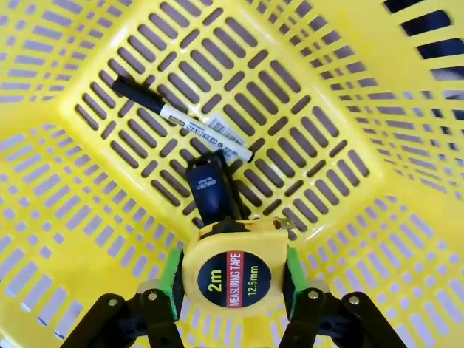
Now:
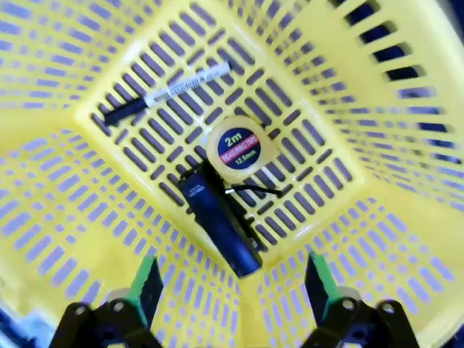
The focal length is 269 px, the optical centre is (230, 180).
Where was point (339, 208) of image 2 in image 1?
[356, 207]
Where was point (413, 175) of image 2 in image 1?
[443, 171]
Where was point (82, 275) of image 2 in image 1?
[58, 295]
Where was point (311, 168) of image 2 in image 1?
[323, 161]
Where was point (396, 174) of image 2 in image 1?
[421, 170]
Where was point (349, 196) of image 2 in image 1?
[366, 194]
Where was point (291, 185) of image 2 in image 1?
[301, 182]
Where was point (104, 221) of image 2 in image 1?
[86, 228]
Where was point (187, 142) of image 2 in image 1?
[181, 134]
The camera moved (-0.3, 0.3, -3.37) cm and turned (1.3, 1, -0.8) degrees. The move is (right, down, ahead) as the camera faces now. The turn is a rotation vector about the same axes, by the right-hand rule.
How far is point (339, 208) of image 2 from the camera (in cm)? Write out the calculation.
Same point in image 1: (356, 207)
Lens distortion: too large to triangulate
Depth ≈ 28.2 cm
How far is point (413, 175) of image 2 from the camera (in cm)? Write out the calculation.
Same point in image 1: (443, 171)
Lens distortion: too large to triangulate
Depth ≈ 17.1 cm
